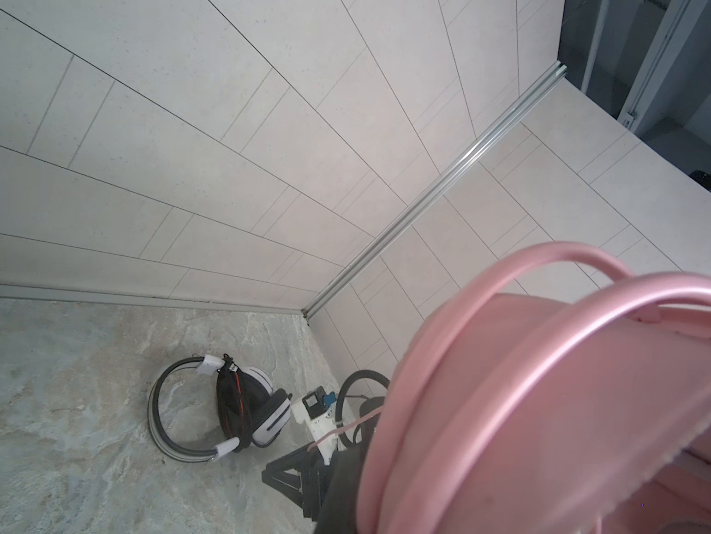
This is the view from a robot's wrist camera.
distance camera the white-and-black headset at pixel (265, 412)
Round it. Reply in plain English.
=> 53 cm, roughly.
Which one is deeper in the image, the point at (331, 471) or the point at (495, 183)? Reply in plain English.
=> The point at (495, 183) is further.
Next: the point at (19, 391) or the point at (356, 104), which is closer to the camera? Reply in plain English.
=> The nearer one is the point at (19, 391).
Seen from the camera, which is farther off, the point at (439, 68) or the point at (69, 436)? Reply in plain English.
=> The point at (439, 68).
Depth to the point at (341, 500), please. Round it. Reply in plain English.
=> About 7 cm.
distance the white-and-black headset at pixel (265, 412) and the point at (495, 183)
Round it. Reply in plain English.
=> Somewhere around 76 cm.
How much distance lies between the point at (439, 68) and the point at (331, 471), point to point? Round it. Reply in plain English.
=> It comes to 68 cm.
